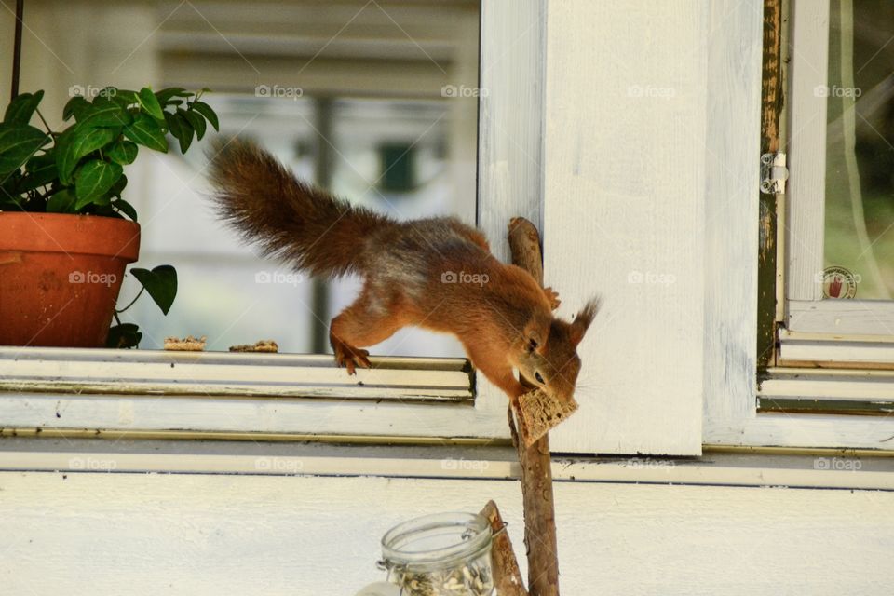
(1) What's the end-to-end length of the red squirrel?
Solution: 35.0 cm
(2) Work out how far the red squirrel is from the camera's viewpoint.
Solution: 101.0 cm
